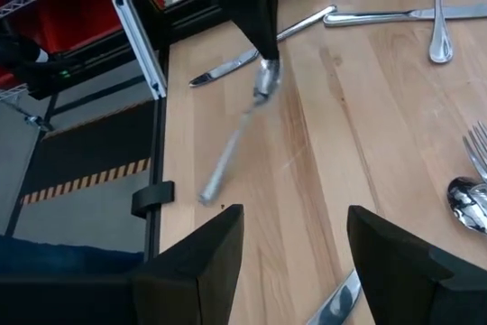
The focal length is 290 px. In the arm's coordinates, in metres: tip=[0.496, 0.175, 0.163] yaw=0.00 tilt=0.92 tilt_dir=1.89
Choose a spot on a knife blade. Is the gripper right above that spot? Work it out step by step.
Knife blade: pixel (349, 293)
Spot straight below the gripper: (357, 272)
Offset right in the image ≈ -0.008 m
Offset up in the image ≈ -0.016 m
Image right, in the arm's axes = (cos(yaw), sin(yaw)) = (cos(0.00), sin(0.00)) = (1.000, 0.000)
Image up, in the arm's axes = (-sin(yaw), cos(yaw)) = (0.000, 1.000)
Move = offset right · image right + offset up · image up = -0.008 · (1.000, 0.000) + (-0.016) · (0.000, 1.000) = (-0.008, -0.016) m
Goal = tip + move = (0.496, 0.175) + (-0.008, -0.016) = (0.488, 0.159) m
Length of the move = √((-0.008)² + (-0.016)²) = 0.018 m
Lined up (within 0.02 m)? 0.018 < 0.02, so yes
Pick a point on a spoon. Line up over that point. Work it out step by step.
Spoon: pixel (269, 76)
Spot straight below the gripper: (357, 272)
Offset right in the image ≈ -0.059 m
Offset up in the image ≈ 0.197 m
Image right, in the arm's axes = (cos(yaw), sin(yaw)) = (cos(0.00), sin(0.00)) = (1.000, 0.000)
Image up, in the arm's axes = (-sin(yaw), cos(yaw)) = (0.000, 1.000)
Move = offset right · image right + offset up · image up = -0.059 · (1.000, 0.000) + 0.197 · (0.000, 1.000) = (-0.059, 0.197) m
Goal = tip + move = (0.496, 0.175) + (-0.059, 0.197) = (0.437, 0.372) m
Length of the move = √((-0.059)² + 0.197²) = 0.206 m
Already lined up (within 0.02 m)? 0.206 ≥ 0.02, so no
